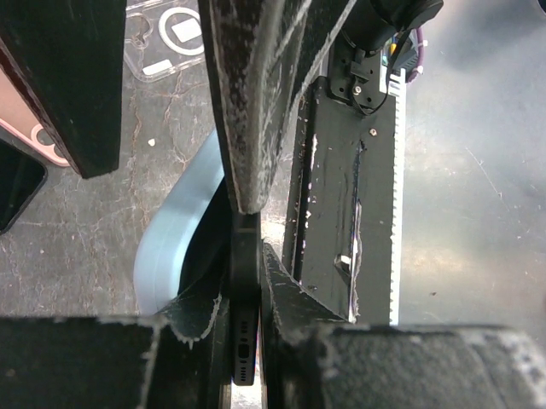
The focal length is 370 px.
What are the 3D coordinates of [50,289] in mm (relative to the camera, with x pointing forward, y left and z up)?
(293, 184, -70)

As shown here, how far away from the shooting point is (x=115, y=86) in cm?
10.0

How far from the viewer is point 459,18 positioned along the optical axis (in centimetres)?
57.9

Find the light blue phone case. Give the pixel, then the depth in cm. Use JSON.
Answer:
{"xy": [170, 247], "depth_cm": 8.7}

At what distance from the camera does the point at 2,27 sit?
6.7 cm

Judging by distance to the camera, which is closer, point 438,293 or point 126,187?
point 126,187

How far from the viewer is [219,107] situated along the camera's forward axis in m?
0.067

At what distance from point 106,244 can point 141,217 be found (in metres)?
0.038

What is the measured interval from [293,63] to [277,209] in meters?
0.317

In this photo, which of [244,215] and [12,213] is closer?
[244,215]

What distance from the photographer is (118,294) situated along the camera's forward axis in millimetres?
312

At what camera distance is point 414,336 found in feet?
0.113

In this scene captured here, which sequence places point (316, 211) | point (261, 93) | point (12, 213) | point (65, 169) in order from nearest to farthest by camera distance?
point (261, 93) → point (12, 213) → point (65, 169) → point (316, 211)

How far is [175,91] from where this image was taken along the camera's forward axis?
370 millimetres

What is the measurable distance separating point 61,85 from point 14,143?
28.1cm

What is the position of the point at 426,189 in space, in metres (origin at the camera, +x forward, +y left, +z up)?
(0.479, -0.193, 0.019)

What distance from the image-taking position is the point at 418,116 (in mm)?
500

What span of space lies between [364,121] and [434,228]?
0.526 feet
